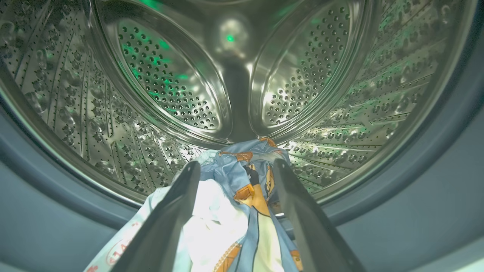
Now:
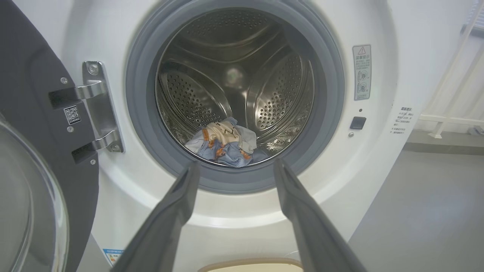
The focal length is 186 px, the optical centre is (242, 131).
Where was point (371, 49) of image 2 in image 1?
out of view
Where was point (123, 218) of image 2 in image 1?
out of view
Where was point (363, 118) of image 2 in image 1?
out of view
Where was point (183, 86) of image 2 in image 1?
[143, 47]
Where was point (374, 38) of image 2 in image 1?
out of view
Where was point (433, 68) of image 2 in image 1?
out of view
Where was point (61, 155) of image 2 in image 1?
out of view
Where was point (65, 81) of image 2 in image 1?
out of view
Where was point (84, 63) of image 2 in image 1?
out of view
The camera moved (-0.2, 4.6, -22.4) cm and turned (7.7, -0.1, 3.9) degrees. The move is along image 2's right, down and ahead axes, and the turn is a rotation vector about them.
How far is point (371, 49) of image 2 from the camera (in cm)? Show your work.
Match in image 1: out of view, so can't triangulate
Depth by eye ≈ 24.4 cm
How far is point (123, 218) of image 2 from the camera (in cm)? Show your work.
Match in image 1: out of view, so can't triangulate
Depth by eye ≈ 35.0 cm
